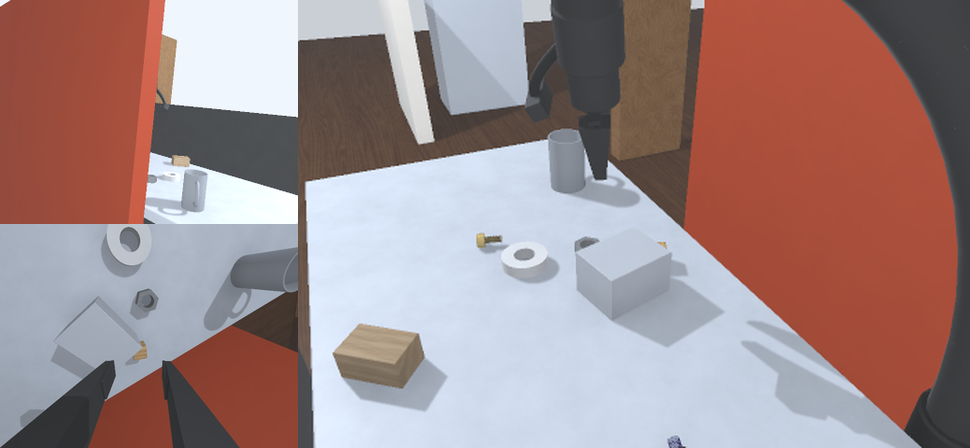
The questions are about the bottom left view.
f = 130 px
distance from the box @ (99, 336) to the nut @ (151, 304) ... 11.9 cm
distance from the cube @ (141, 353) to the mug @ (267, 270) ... 27.1 cm
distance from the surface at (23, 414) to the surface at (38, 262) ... 33.1 cm
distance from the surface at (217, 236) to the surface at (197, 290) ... 10.1 cm
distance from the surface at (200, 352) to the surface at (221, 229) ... 62.5 cm
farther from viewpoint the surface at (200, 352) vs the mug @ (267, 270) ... The surface at (200, 352)
